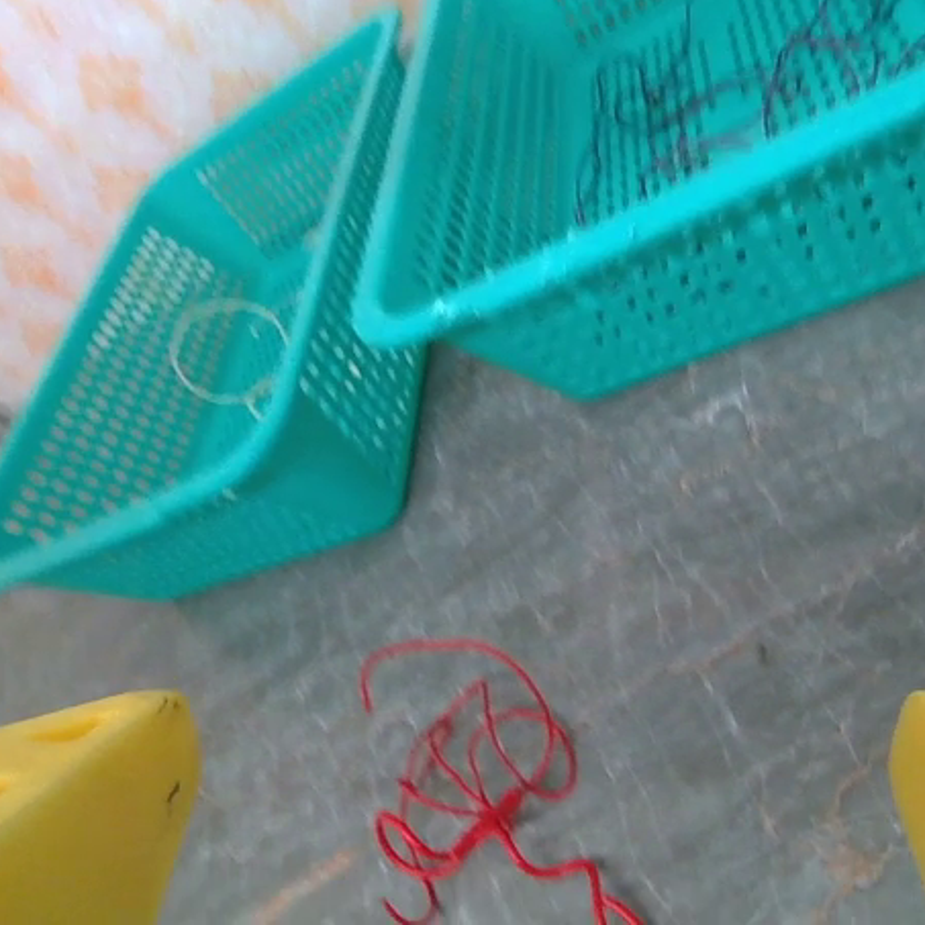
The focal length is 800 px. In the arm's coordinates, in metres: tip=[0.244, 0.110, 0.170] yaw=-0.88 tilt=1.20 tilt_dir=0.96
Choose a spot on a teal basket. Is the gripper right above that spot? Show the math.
Teal basket: at (666, 150)
Going straight down, the gripper lands at: (904, 894)
Gap right in the image ≈ -0.029 m
Gap up in the image ≈ 0.345 m
Image right, in the arm's axes = (cos(yaw), sin(yaw)) = (cos(-0.88), sin(-0.88)) = (0.637, -0.771)
Image up, in the arm's axes = (-sin(yaw), cos(yaw)) = (0.771, 0.637)
Move = gap right · image right + gap up · image up = -0.029 · (0.637, -0.771) + 0.345 · (0.771, 0.637) = (0.248, 0.242) m
Goal = tip + move = (0.244, 0.110) + (0.248, 0.242) = (0.492, 0.352) m
Distance to move = √(0.248² + 0.242²) = 0.347 m
Lined up (within 0.02 m)? 0.347 ≥ 0.02, so no
